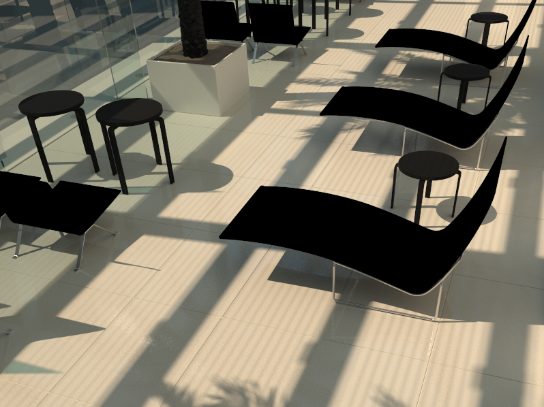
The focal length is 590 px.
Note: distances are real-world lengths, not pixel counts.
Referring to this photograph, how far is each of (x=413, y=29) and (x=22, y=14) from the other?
5.51 m

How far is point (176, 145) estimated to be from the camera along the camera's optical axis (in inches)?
299

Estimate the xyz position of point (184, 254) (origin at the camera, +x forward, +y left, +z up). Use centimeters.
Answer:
(549, 80, -46)

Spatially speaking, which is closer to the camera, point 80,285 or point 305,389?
point 305,389

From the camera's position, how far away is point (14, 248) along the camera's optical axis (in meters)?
5.72

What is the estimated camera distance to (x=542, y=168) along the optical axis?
6616mm

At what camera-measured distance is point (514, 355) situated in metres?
4.13

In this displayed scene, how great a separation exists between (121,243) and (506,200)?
382cm

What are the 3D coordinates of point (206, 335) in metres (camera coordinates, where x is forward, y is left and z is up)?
(4.49, 0.51, -1.00)

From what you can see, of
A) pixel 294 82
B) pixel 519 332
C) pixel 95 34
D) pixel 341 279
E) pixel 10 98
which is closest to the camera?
pixel 519 332

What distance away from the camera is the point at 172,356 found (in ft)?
14.1

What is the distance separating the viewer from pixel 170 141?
7.70m

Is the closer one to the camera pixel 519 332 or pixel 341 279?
pixel 519 332

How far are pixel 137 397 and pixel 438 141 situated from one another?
194 inches

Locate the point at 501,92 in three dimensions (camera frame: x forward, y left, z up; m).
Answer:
(6.86, -2.51, 1.19)

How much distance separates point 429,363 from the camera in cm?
410

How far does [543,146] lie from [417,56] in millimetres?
3565

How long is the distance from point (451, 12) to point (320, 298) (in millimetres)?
9175

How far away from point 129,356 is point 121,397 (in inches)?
16.3

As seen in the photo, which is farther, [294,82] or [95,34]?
[294,82]

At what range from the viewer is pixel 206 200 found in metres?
6.35

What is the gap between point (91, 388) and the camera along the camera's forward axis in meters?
4.05

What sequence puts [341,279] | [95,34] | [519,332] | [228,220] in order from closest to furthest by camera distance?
[519,332]
[341,279]
[228,220]
[95,34]
